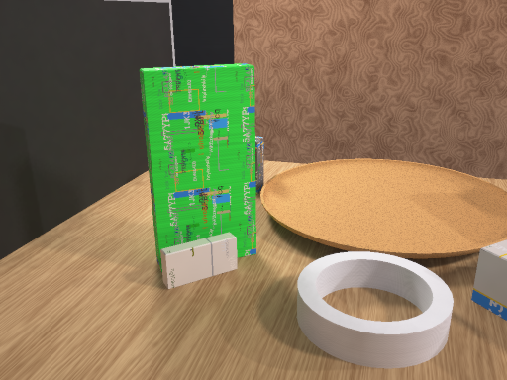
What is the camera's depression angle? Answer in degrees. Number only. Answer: 20
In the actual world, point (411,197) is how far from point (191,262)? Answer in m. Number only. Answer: 0.276
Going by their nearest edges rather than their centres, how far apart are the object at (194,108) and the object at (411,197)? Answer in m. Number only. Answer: 0.030
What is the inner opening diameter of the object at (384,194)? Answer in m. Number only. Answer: 0.251
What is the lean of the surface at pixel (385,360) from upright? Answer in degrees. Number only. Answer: 0
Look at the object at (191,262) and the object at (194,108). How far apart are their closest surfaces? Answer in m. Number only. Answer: 0.006
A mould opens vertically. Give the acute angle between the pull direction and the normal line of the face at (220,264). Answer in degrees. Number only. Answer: 90
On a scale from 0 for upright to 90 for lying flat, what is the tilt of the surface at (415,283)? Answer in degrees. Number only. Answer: 0
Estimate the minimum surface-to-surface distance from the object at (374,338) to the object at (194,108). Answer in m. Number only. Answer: 0.069
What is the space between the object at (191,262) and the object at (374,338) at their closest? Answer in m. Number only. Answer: 0.064
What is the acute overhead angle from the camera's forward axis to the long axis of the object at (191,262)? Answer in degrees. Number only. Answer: 60
